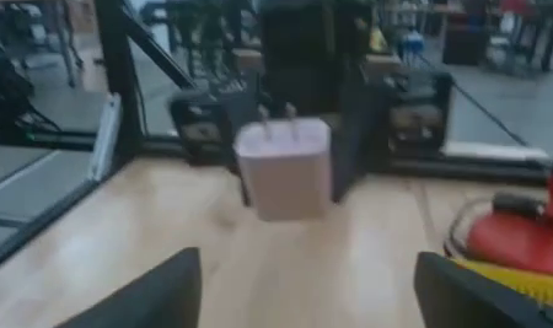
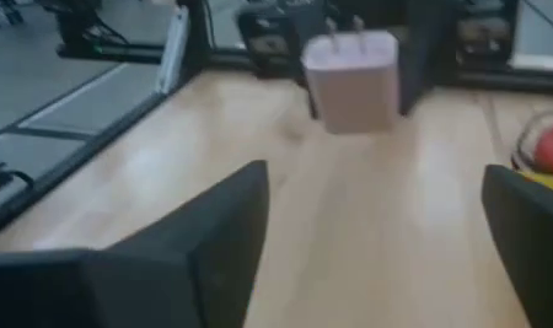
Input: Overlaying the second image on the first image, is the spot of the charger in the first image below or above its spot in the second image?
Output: below
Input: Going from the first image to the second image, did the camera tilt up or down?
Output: down
